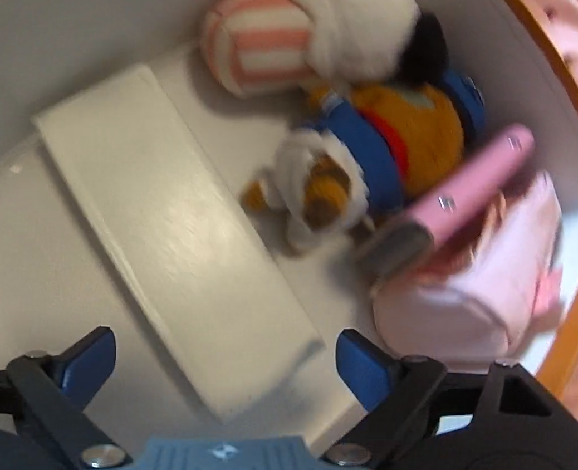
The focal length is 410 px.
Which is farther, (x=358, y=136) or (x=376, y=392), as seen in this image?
(x=358, y=136)

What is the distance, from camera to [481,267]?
0.536 feet

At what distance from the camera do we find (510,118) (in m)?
0.201

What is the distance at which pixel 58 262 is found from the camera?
165 mm

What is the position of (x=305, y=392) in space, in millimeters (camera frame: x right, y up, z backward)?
(10, -77, -197)

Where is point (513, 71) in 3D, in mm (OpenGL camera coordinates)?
(119, 83, -183)

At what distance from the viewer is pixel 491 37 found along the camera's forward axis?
0.180 meters

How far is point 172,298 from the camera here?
0.161m

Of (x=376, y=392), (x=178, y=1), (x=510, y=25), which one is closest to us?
(x=376, y=392)

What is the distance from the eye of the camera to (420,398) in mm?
76

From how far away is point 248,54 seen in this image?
16.9 centimetres

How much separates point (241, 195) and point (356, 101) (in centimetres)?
7.2

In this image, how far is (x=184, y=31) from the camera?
0.174 metres

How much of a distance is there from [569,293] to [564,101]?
0.308 ft

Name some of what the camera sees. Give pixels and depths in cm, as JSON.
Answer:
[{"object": "pale pink pouch", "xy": [485, 283], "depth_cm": 15.7}, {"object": "pink tube-shaped case", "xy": [475, 184], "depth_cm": 17.0}, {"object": "white flat box", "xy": [168, 217], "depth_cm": 16.5}]

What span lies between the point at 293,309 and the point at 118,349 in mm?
79

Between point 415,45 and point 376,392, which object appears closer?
point 376,392

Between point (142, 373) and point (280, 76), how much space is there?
0.146m
